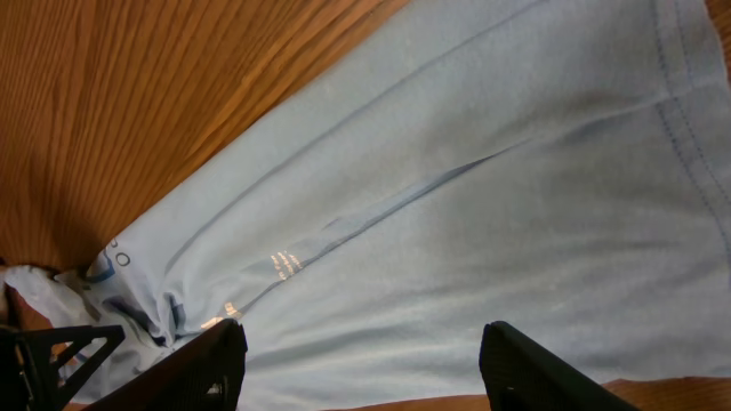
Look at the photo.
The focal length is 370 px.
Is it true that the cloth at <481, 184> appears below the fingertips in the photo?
no
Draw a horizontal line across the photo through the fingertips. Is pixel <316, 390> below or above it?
below
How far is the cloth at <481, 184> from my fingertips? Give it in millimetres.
128
